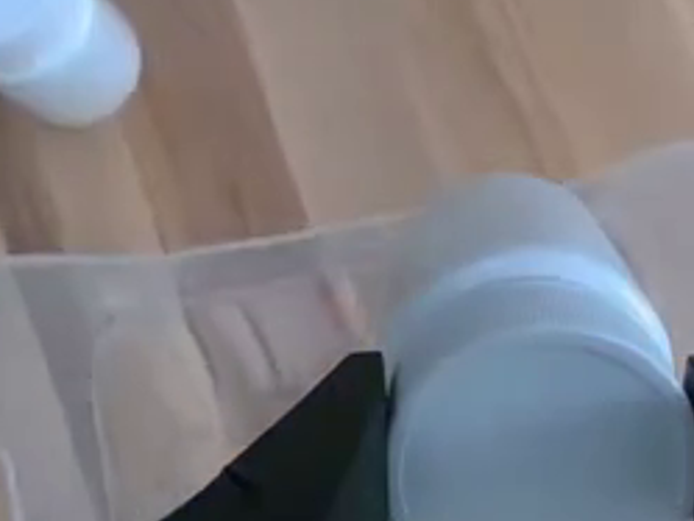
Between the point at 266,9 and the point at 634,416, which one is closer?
the point at 634,416

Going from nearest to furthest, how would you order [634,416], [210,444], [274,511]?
[274,511] → [634,416] → [210,444]

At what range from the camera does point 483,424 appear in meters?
0.094

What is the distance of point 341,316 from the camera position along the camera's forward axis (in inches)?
11.13

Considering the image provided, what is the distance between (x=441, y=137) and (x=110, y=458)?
140 millimetres

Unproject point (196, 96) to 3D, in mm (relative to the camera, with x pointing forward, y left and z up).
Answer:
(291, 46, 52)

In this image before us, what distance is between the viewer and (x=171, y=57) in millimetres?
293

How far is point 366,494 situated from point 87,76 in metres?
0.206

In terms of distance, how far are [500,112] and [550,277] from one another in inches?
7.53

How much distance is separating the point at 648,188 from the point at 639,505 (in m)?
0.203

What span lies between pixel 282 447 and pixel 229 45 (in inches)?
9.04

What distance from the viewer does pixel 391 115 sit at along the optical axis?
0.943 feet

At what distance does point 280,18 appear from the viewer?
292 mm

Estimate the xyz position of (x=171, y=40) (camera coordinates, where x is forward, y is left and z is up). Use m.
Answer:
(0.294, 0.054, 0.070)

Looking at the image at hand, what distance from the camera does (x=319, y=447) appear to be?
3.18 inches

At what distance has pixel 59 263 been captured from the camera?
0.288 metres

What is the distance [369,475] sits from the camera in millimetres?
83

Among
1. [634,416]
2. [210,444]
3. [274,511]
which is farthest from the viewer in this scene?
[210,444]

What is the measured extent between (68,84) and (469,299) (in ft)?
0.621

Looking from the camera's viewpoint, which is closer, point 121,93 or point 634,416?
point 634,416

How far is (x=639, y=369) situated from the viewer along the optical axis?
0.091m

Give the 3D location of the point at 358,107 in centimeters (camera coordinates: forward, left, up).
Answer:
(28.8, -0.4, 4.9)
